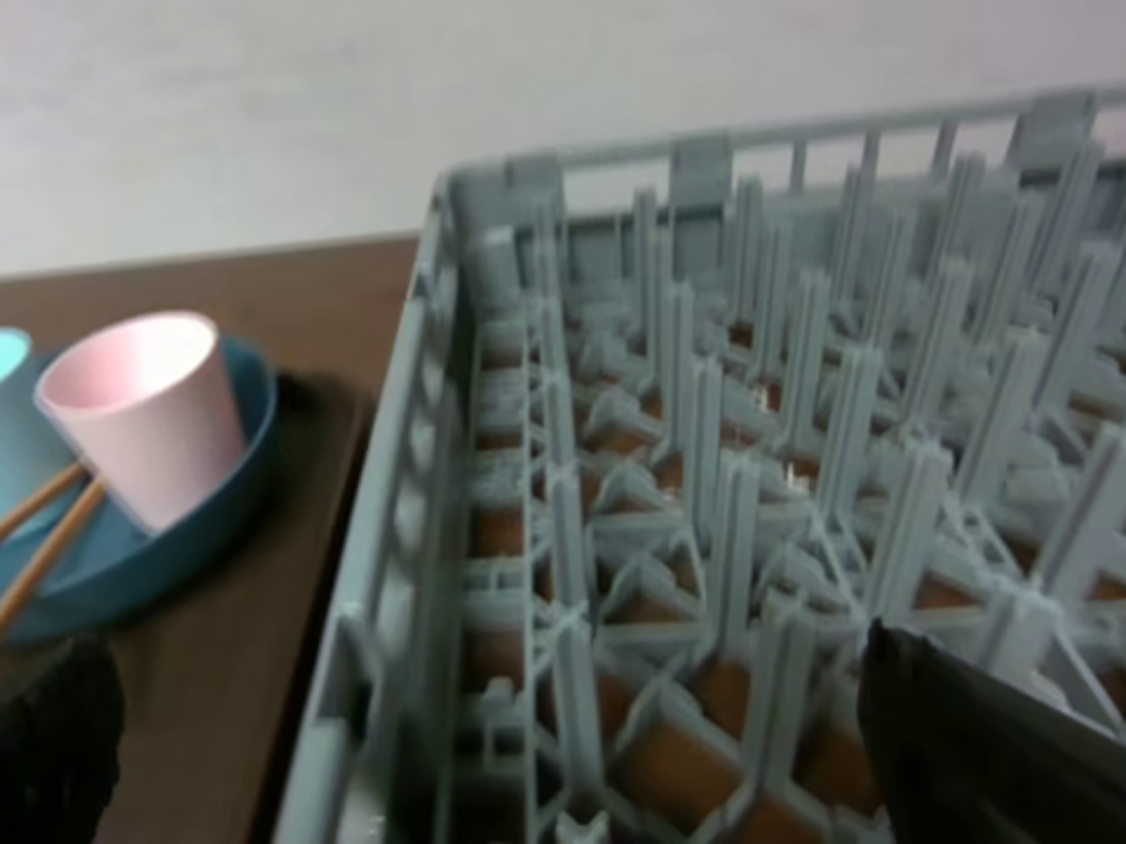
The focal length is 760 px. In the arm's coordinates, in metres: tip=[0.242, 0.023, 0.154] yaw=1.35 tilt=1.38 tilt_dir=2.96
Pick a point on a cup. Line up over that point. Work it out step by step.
Cup: pixel (165, 409)
Spot straight below the gripper: below the image
Error right in the image ≈ -0.139 m
Error up in the image ≈ 0.192 m
Image right, in the arm's axes = (cos(yaw), sin(yaw)) = (cos(1.35), sin(1.35)) = (0.219, 0.976)
Image up, in the arm's axes = (-sin(yaw), cos(yaw)) = (-0.976, 0.219)
Move = error right × image right + error up × image up = -0.139 × (0.219, 0.976) + 0.192 × (-0.976, 0.219) = (-0.218, -0.094) m
New position = tip + move = (0.242, 0.023) + (-0.218, -0.094) = (0.024, -0.071) m
Length of the move = √((-0.218)² + (-0.094)²) = 0.237 m
Lined up before the move (within 0.02 m)? 0.237 ≥ 0.02, so no
